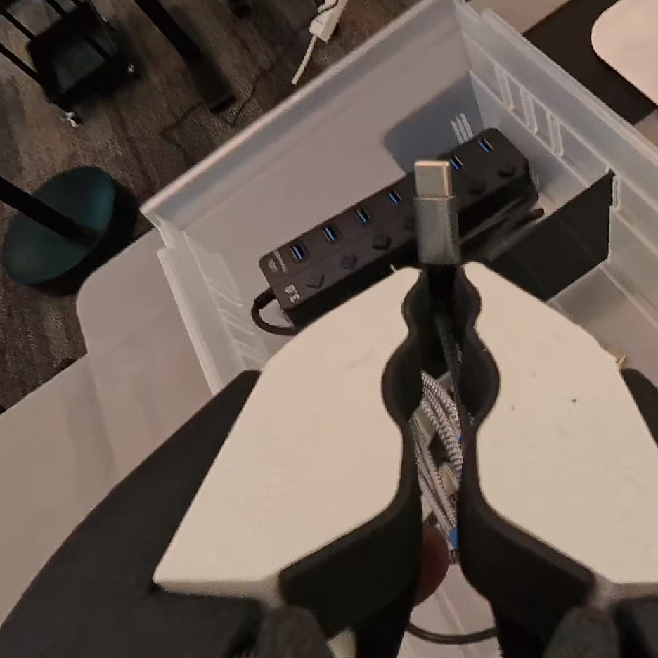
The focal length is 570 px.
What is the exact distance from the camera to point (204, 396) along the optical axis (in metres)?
0.404

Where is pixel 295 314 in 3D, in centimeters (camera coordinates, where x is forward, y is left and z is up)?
(33.6, 1.5, 0.9)

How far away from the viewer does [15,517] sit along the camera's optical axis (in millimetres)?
514

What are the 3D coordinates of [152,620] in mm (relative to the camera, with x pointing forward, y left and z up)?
(65, 17, -31)

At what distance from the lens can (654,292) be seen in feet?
0.882

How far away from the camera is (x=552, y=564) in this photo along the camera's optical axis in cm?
6.1

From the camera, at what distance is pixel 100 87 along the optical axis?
1972 millimetres

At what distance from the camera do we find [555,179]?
0.307 metres

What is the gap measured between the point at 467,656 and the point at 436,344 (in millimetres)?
199

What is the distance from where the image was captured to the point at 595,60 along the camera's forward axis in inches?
13.96

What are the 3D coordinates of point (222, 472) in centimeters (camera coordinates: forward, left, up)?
(8.1, 1.3, -1.9)

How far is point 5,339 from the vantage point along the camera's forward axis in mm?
1749

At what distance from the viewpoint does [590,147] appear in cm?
24.7
